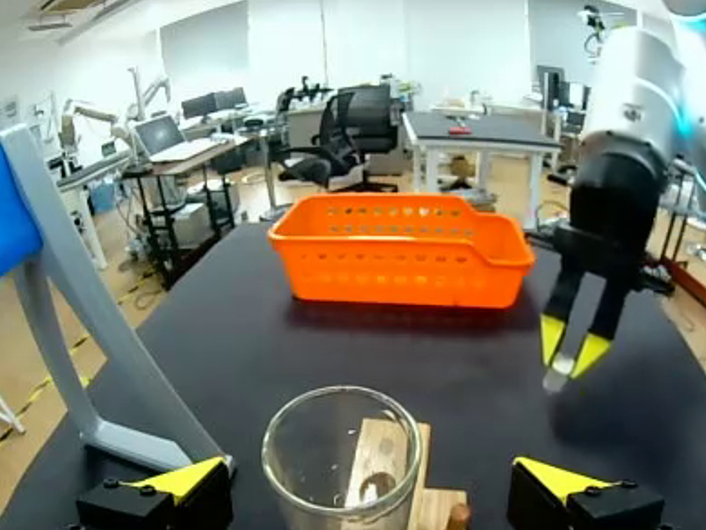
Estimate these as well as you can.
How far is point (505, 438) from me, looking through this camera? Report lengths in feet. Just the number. 0.9
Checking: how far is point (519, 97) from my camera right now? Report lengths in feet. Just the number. 14.5
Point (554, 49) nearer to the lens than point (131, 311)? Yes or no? No
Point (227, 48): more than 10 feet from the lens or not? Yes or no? Yes
